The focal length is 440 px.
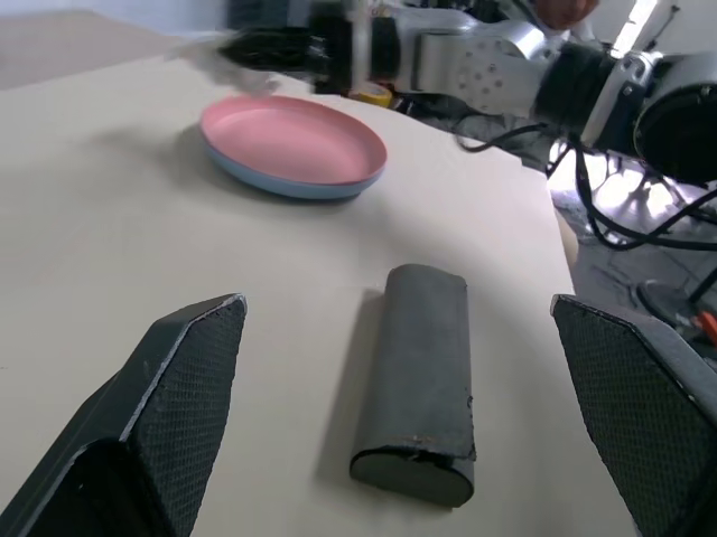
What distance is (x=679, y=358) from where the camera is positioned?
0.220 ft

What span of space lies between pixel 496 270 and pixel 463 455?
0.788 ft

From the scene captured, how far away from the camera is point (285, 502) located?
19.9 centimetres

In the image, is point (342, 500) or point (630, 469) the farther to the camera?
point (342, 500)

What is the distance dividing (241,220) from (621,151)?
285 millimetres

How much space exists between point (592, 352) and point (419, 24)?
0.324 metres

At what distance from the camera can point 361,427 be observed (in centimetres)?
21.5

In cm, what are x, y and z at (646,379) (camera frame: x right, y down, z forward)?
(4.5, 1.7, 6.9)

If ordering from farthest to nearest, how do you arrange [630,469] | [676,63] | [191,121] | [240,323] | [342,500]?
[191,121] > [676,63] > [342,500] > [240,323] > [630,469]

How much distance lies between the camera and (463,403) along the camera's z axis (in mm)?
221

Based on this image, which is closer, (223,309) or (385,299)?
(223,309)

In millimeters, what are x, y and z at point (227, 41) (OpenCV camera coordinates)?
(-103, -181, 344)

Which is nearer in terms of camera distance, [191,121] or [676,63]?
[676,63]

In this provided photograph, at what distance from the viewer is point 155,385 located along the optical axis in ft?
0.207

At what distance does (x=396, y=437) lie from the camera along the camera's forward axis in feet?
0.657

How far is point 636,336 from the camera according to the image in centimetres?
7.3

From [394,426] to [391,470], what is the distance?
0.021 m

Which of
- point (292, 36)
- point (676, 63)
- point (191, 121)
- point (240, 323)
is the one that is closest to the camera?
point (240, 323)

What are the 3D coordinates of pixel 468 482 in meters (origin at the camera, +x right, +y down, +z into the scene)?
(0.050, 0.096, 0.200)

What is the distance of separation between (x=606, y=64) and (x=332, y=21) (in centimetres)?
19.4

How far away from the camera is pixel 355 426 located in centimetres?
23.9

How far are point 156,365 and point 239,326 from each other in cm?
3.2

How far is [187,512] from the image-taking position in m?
0.069
